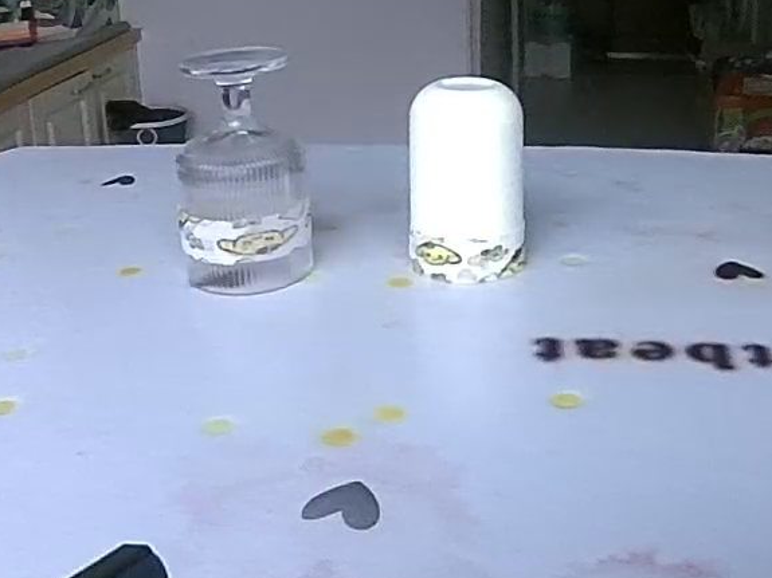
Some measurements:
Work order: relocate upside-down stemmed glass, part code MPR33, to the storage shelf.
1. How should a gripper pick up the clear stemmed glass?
Grip it gently around its wide body and lift it slowly, since it may be breakable.
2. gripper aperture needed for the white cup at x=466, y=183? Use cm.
5.8cm
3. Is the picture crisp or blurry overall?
Blurry
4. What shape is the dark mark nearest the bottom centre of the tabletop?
It is shaped like a heart.
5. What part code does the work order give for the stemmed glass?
The part code given is MPR33.
